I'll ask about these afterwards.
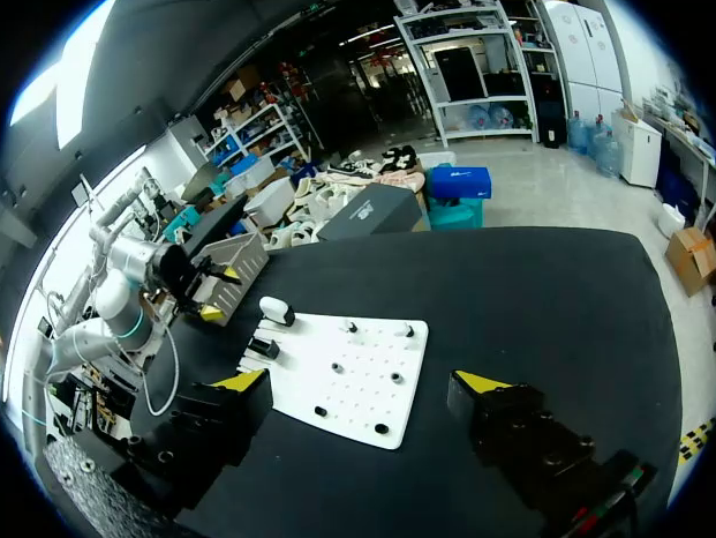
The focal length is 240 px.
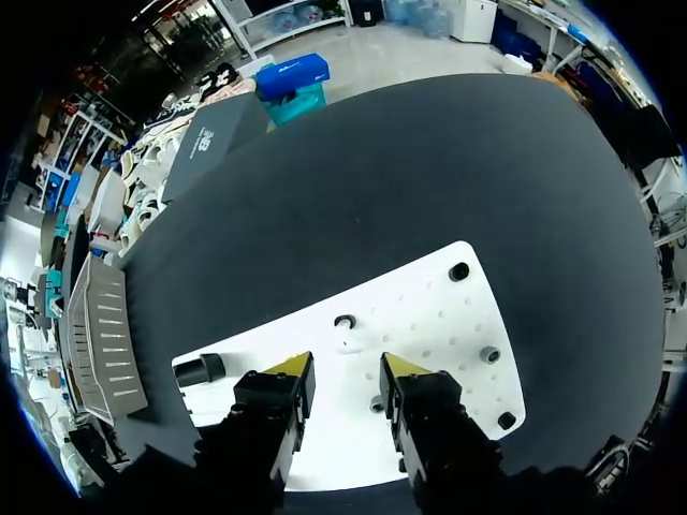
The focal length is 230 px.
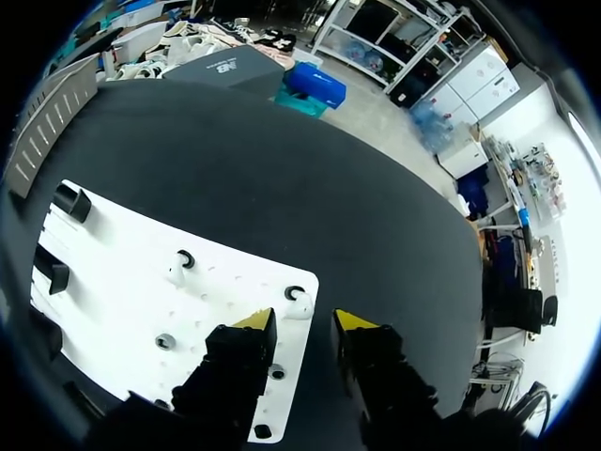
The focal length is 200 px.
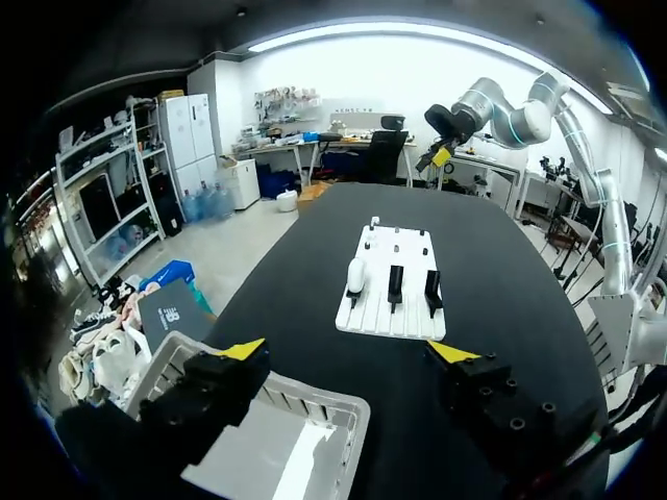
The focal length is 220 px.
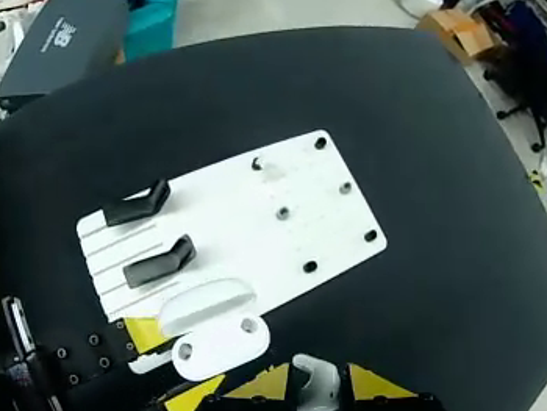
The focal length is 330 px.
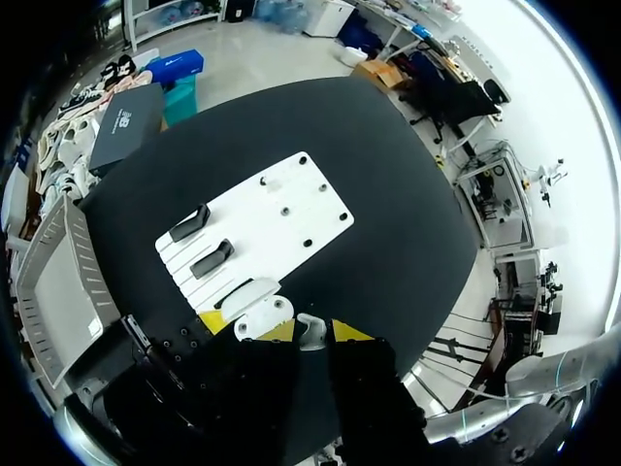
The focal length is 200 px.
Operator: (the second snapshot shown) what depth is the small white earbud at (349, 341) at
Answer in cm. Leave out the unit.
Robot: 14.4
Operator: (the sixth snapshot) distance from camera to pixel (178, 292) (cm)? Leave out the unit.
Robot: 25.0
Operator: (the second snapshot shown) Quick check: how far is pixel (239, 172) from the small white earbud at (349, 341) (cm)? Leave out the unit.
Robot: 19.7
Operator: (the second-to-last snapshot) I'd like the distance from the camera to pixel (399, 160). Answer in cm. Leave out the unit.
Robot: 41.1
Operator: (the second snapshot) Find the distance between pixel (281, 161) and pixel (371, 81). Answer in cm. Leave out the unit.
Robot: 156.3
